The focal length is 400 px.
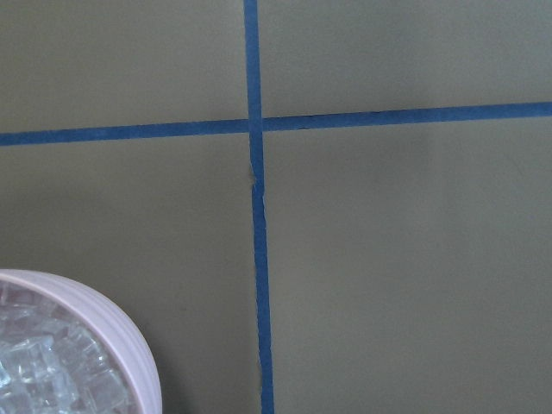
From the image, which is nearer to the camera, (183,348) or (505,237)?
(505,237)

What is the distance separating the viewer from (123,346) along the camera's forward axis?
226 mm

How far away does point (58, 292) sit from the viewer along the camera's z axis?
219mm

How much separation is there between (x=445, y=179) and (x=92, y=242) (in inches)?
10.80

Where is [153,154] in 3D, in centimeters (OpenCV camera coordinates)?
(-9.5, -3.9, 30.8)

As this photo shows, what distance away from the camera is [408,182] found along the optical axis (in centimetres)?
29.5

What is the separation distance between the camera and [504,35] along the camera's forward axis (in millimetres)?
284

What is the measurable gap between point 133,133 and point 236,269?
0.13 metres

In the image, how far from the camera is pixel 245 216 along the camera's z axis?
1.001 ft

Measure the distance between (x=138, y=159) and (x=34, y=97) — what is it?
9.6 cm

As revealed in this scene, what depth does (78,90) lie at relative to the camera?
0.31 metres

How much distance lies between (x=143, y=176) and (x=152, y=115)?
0.156ft

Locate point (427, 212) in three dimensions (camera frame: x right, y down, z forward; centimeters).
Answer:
(11.1, 0.5, 29.5)

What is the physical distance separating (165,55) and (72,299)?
18.7 cm

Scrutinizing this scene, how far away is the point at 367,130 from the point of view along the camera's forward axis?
0.968ft

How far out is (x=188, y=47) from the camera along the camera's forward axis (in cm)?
30.1

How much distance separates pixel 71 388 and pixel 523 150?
1.145ft

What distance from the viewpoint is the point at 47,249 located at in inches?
12.50

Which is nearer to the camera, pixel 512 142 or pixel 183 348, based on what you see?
pixel 512 142

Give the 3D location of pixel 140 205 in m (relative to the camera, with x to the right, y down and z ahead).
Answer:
(-0.107, 0.000, 0.310)
